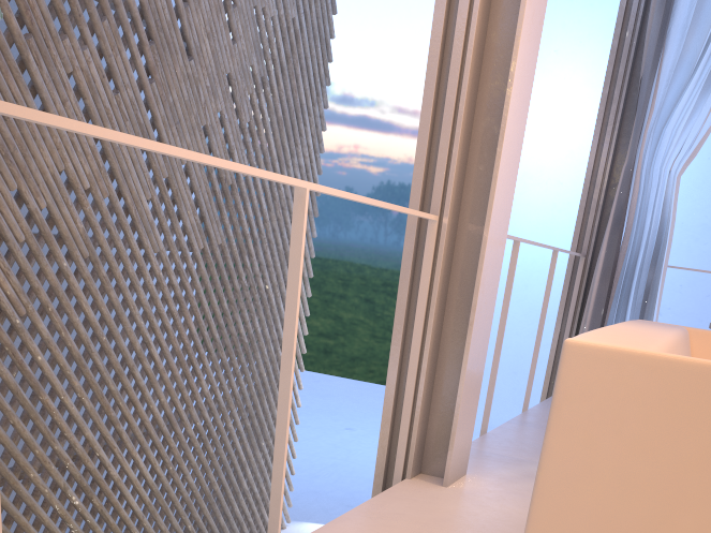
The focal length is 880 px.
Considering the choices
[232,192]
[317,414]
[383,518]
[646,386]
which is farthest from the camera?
[317,414]

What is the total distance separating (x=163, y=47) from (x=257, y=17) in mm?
975

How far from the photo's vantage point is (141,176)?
3.77 metres

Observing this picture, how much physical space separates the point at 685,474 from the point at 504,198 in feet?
2.62

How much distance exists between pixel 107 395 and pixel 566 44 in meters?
7.23

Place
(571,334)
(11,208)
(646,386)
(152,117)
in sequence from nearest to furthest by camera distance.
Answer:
(646,386), (11,208), (571,334), (152,117)

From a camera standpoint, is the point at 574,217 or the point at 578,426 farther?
the point at 574,217

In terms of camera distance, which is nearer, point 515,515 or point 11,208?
point 515,515

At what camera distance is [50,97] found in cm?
323

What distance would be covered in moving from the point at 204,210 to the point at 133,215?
0.62 m

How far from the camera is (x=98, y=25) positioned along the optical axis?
3475 mm

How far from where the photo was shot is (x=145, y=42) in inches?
149

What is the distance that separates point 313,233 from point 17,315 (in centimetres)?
296

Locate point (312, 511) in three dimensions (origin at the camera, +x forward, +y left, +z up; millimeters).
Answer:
(6338, 325, -1656)

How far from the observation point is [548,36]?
9889 mm

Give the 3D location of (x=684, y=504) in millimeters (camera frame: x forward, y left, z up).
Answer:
(1120, -427, -285)

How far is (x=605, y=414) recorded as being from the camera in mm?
1165

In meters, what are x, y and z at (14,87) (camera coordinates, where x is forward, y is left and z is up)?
(3.03, 0.99, 0.47)

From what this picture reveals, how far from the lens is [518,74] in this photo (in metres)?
1.77

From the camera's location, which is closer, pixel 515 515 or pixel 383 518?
pixel 383 518

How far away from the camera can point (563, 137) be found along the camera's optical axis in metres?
9.79

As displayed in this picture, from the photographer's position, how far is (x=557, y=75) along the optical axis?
32.3ft

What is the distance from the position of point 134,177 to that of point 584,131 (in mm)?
6769
